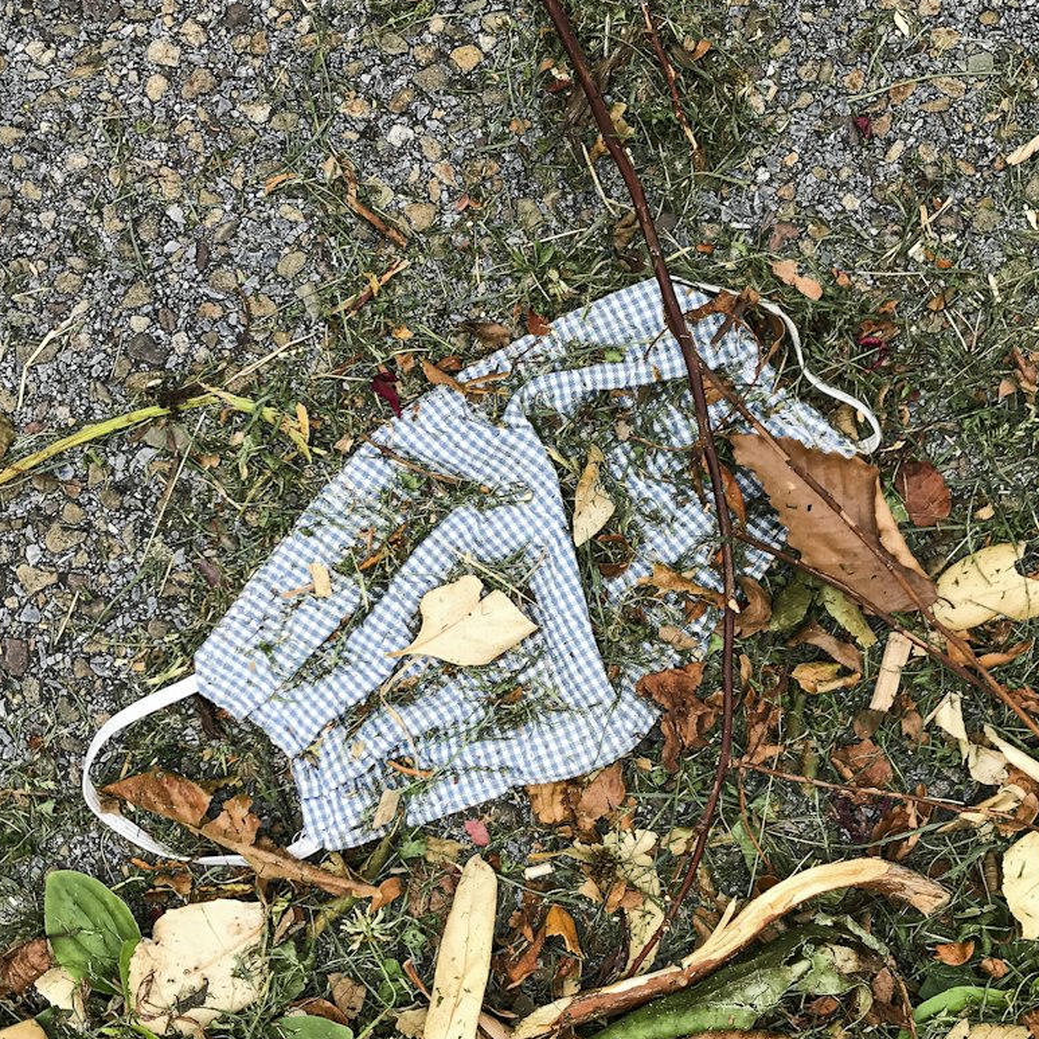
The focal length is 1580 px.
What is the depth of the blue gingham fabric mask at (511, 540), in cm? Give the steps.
Edge pixels: (682, 284), (156, 855)
True size ≈ 23.9 cm
Apparent size = sqrt((682 - 156)^2 + (855 - 284)^2) = 776 px
Distance = focal length * true size / apparent size = 1580 * 23.9 / 776 = 48.7 cm
